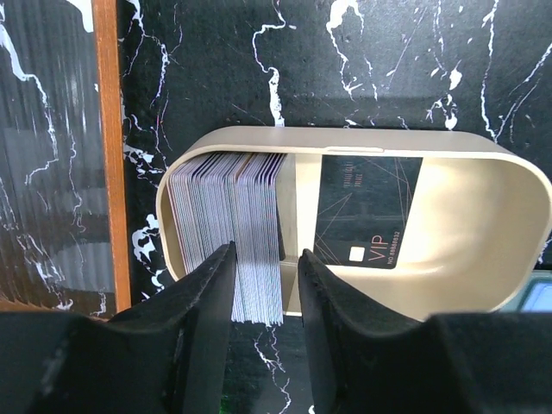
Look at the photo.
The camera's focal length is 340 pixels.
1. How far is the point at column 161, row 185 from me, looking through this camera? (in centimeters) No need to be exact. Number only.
15
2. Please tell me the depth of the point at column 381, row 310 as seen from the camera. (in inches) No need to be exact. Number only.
3
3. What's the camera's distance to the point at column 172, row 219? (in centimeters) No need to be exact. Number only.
17
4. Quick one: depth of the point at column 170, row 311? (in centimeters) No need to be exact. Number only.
8
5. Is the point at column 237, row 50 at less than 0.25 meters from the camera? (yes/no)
Yes.
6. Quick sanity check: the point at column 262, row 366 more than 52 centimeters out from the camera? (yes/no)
No.
